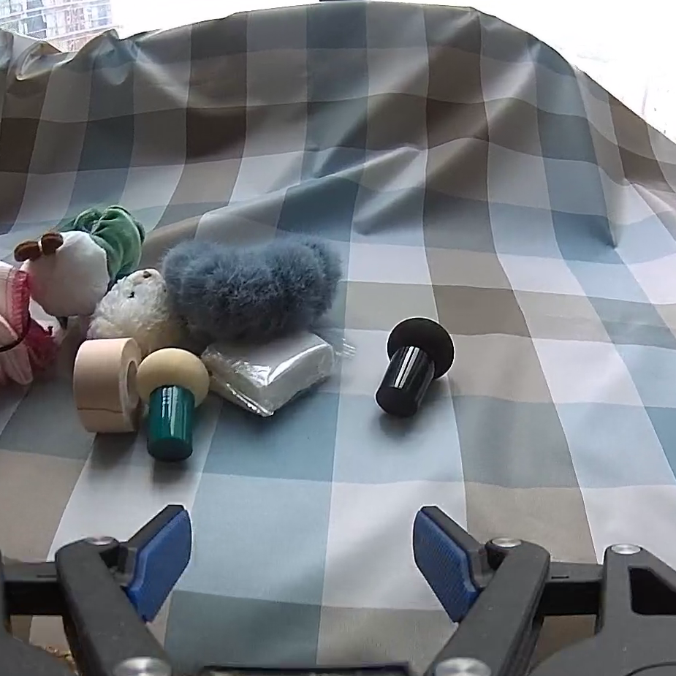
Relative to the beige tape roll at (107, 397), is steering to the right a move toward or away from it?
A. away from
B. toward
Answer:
A
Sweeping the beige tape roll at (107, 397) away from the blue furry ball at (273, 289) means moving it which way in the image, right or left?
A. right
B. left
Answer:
B
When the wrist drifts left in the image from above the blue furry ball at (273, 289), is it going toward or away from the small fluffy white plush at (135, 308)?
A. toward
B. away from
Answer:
A
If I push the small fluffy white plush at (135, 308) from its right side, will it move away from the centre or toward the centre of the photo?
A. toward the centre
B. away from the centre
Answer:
B
